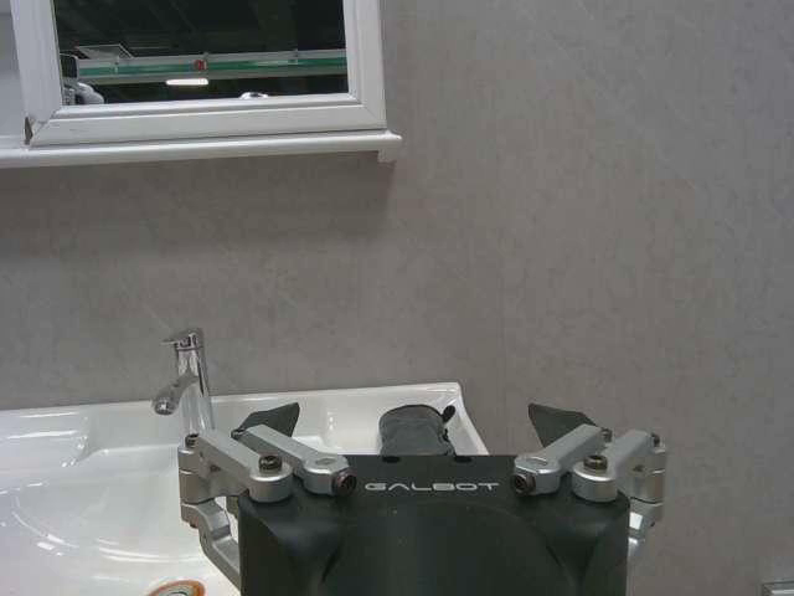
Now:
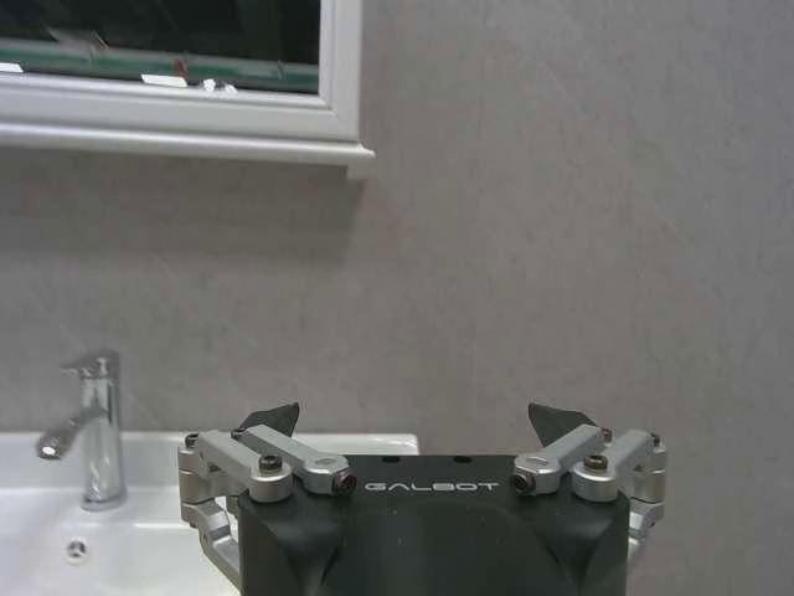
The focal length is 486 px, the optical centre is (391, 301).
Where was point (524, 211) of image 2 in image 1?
[540, 175]
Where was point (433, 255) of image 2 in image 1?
[461, 222]
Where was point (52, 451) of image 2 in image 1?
[165, 407]
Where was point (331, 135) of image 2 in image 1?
[363, 126]
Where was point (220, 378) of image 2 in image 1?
[284, 345]
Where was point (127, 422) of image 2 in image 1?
[213, 387]
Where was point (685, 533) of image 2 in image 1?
[713, 457]
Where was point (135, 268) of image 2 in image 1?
[205, 257]
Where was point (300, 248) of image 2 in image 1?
[343, 227]
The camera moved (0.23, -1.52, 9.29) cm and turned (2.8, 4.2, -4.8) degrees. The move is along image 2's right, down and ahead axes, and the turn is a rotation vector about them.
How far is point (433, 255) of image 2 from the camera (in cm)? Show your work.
In image 1: (461, 222)
Lens distortion: small
Without the rotation = (461, 222) rotated by (-2.8, -4.2, 4.8) degrees = (430, 251)
Shift in y = 251 - 255 = -4 px, too small to triangulate
Depth ~ 70.8 cm
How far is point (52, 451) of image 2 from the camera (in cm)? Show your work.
In image 1: (165, 407)
Lens distortion: small
Without the rotation = (165, 407) rotated by (-2.8, -4.2, 4.8) degrees = (108, 415)
Shift in x = 108 - 52 = 56 px
Pixels from centre = 108 - 391 = -283 px
Depth = (focal length * move right - pixels from centre * move ahead) / shift = (486 * 0.23 - (-283) * 9.29) / 56 = (111.78 - (-2629.07)) / 56 = 2740.85 / 56 = 48.9 cm
